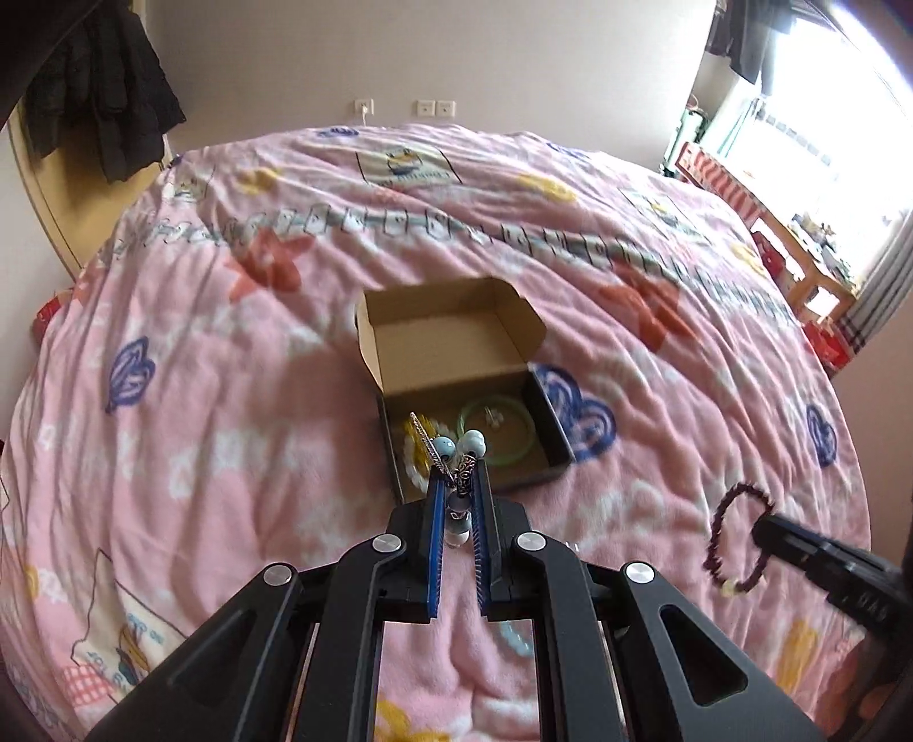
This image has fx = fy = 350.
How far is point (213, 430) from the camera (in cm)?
29.2
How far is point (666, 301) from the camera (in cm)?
43.1
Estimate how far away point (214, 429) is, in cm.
29.3
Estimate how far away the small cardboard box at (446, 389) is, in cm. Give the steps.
Actual size ≈ 14.6 cm
Edges: (378, 404), (531, 371)
Size in the image = sqrt((531 - 378)^2 + (404 - 371)^2) = 157 px
Depth = focal length * actual size / size in the image = 350 * 14.6 / 157 = 32.5 cm
